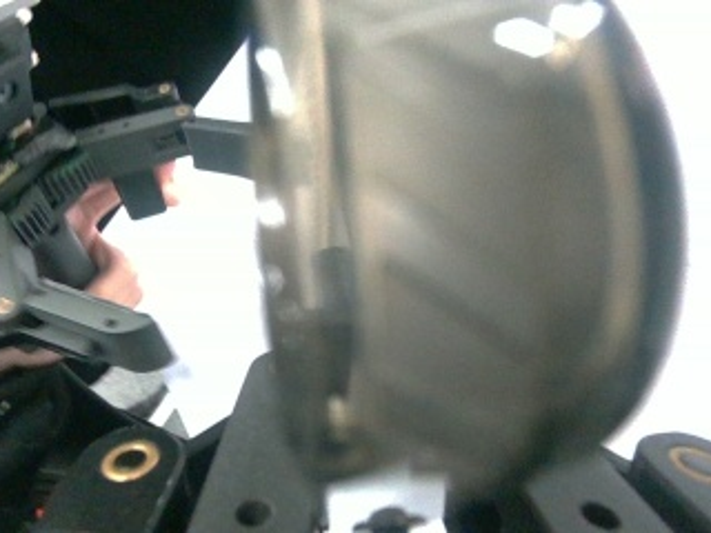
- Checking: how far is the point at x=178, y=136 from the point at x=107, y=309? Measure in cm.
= 9
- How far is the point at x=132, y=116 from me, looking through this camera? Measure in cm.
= 20
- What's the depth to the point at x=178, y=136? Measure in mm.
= 198
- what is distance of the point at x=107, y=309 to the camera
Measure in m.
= 0.14
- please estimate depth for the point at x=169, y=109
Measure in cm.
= 20
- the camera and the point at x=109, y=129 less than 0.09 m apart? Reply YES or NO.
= NO
